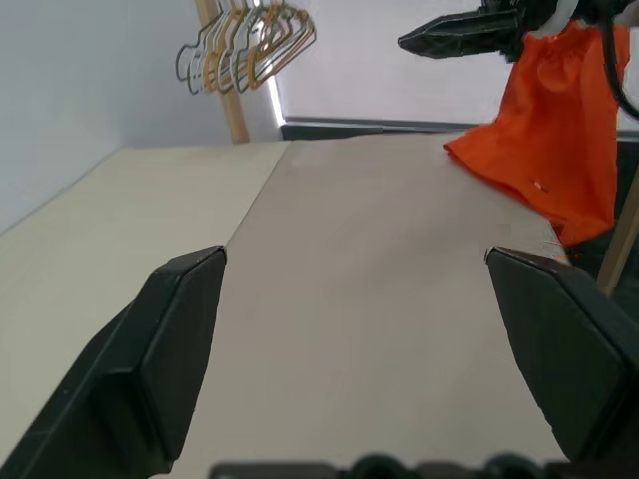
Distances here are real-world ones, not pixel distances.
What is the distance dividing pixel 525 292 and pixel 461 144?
0.58 metres

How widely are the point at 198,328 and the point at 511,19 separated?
0.31m

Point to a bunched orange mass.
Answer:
(553, 129)

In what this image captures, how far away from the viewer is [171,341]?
0.221 feet

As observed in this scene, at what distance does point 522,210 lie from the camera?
0.48 metres

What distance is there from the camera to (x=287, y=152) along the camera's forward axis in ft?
2.48

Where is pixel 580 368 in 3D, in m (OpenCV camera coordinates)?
(0.046, 0.023, 0.068)

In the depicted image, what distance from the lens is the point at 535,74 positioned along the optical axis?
0.55 m

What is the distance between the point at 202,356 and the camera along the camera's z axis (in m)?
0.08

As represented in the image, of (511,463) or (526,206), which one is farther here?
(526,206)

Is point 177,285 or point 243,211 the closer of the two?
point 177,285

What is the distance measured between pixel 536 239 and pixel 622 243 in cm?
39.9

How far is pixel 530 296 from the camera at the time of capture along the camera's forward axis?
85mm

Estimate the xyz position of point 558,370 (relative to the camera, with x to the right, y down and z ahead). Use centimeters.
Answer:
(4.6, 2.5, 7.5)

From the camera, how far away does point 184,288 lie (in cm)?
7.4

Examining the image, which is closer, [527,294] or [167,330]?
[167,330]

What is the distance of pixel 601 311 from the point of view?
0.07 m

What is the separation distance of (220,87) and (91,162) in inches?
12.12
